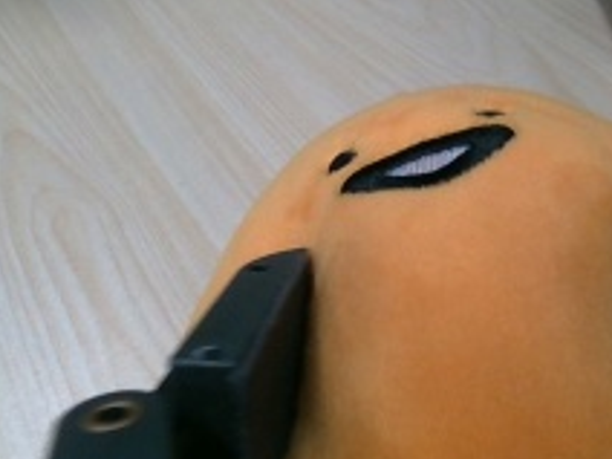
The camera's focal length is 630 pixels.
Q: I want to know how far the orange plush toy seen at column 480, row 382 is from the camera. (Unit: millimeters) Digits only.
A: 78
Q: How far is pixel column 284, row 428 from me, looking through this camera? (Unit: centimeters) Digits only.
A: 8.3
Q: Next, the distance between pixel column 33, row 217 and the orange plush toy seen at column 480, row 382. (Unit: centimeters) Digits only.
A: 18.7
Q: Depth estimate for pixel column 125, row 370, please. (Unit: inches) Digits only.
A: 7.2
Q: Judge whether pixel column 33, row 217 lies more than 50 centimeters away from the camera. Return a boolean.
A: False
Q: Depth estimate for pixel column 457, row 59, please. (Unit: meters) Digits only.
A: 0.251
